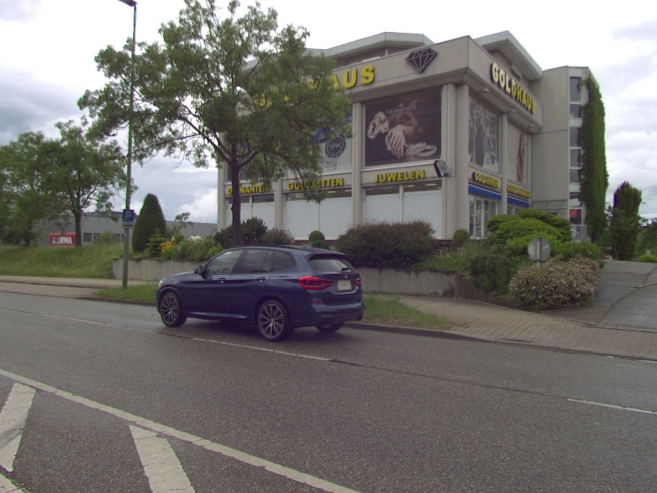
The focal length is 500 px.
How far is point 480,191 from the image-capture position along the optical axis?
25139mm

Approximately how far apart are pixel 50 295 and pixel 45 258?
71.6ft

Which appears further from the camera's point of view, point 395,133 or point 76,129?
point 76,129

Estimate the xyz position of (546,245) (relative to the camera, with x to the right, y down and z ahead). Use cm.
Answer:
(536, -1, 1281)

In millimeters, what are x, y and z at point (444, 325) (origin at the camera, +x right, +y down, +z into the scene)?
(2305, 1527, 10286)

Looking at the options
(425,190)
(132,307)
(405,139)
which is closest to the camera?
(132,307)

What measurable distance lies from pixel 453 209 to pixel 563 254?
31.8ft

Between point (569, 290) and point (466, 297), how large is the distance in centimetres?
467

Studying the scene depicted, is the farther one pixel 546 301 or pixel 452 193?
pixel 452 193

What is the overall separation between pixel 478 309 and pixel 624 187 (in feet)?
96.0

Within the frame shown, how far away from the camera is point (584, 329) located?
9.80m

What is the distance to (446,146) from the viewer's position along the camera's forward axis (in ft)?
76.1

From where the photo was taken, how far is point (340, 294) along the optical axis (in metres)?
7.79

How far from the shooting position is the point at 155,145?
1321cm

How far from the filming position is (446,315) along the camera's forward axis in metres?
11.3

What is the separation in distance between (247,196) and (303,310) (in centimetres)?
2318

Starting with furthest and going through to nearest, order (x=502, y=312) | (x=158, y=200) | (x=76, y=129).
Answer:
(x=76, y=129), (x=158, y=200), (x=502, y=312)

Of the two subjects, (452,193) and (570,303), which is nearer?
(570,303)

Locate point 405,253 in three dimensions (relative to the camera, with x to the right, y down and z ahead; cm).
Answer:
(271, 21, 1809)

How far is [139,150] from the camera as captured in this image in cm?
1258

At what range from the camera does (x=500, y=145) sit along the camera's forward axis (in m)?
28.4

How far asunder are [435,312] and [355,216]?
1512 cm

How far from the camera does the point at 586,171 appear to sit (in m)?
32.5
